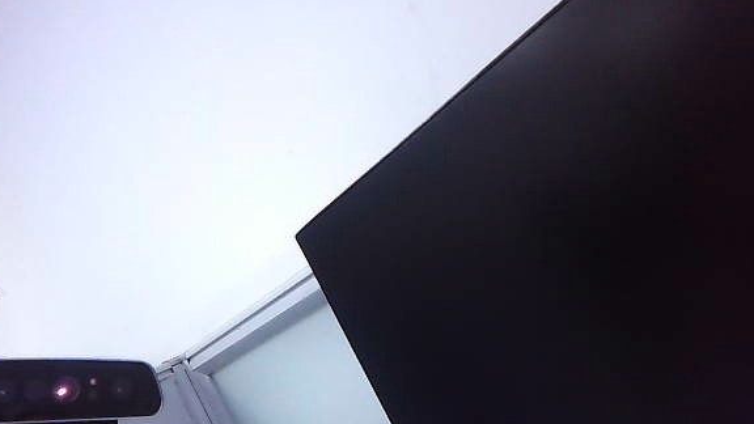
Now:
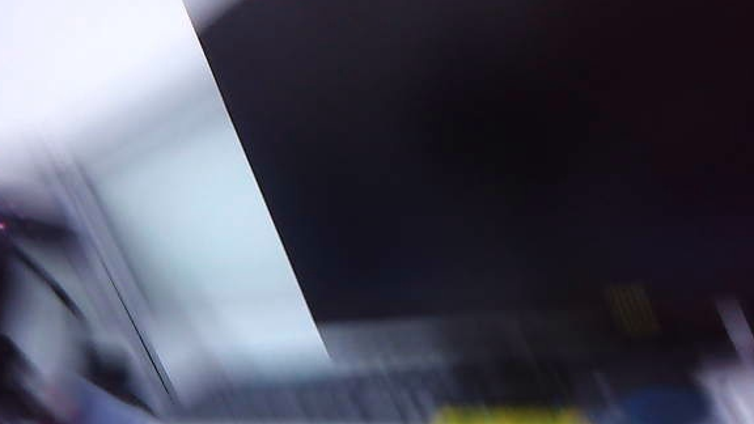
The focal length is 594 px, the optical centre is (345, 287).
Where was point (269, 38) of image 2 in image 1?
[368, 254]
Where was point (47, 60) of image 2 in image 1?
[177, 275]
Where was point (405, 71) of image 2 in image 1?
[493, 274]
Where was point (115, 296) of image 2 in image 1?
out of view
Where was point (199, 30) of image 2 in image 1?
[308, 251]
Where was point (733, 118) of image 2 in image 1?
out of view
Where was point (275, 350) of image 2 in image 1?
out of view
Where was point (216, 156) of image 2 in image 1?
[324, 345]
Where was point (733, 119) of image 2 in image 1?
out of view
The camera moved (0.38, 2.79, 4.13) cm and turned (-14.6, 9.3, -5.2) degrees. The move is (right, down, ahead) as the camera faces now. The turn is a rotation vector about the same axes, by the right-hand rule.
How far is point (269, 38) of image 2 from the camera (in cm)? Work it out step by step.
Same point in image 1: (368, 254)
Lens distortion: small
Corrected for the turn = (368, 254) rotated by (14.6, -9.3, 5.2) degrees = (280, 93)
Parallax in y = 93 - 38 = 55 px
Pixels from centre = 93 - 287 = -194 px
Depth = (focal length * move down - pixels from centre * move ahead) / parallax = (594 * 2.79 - (-194) * 4.13) / 55 = (1657.26 - (-801.22)) / 55 = 2458.48 / 55 = 44.7 cm
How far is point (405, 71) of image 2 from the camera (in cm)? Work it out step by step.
Same point in image 1: (493, 274)
Lens distortion: small
Corrected for the turn = (493, 274) rotated by (14.6, -9.3, 5.2) degrees = (404, 130)
Parallax in y = 130 - 71 = 59 px
Pixels from centre = 130 - 287 = -157 px
Depth = (focal length * move down - pixels from centre * move ahead) / parallax = (594 * 2.79 - (-157) * 4.13) / 59 = (1657.26 - (-648.41)) / 59 = 2305.67 / 59 = 39.1 cm
